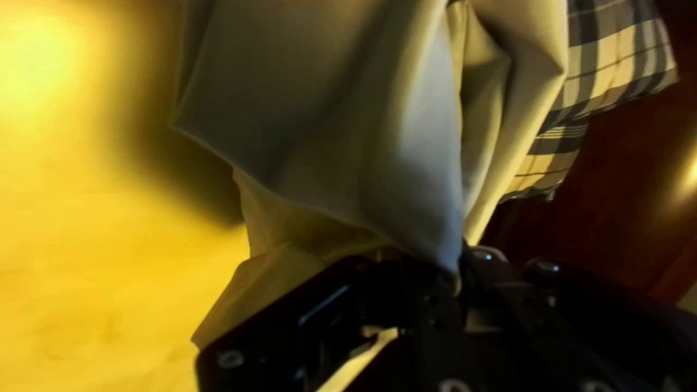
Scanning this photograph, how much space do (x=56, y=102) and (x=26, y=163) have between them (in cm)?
4.4

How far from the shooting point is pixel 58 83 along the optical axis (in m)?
0.234

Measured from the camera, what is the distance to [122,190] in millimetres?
290

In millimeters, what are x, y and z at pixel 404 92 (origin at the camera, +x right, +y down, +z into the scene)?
(17, -33, 124)

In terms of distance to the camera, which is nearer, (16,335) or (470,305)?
(470,305)

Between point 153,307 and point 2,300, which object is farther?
point 153,307

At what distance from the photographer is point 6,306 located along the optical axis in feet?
0.943

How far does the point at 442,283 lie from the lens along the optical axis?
4.20 inches

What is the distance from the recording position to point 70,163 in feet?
0.855

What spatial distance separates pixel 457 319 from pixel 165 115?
257mm

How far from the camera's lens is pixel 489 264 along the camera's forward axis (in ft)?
0.402

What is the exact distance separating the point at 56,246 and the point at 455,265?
0.290 metres

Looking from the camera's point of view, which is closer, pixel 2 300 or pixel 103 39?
pixel 103 39

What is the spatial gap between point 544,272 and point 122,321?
0.364 meters

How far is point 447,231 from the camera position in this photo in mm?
126

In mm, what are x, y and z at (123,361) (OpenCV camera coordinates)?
(-218, 157, 383)

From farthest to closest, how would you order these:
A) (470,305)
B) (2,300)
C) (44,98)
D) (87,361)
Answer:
1. (87,361)
2. (2,300)
3. (44,98)
4. (470,305)

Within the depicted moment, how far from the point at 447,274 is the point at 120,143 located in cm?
24.6

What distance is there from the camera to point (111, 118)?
0.855 ft

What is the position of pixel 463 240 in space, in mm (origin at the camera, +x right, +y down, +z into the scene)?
(38, 15, 135)

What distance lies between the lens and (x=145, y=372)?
1.344ft

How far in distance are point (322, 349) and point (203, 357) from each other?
0.031m

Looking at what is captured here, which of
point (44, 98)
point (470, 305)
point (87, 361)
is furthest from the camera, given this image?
point (87, 361)
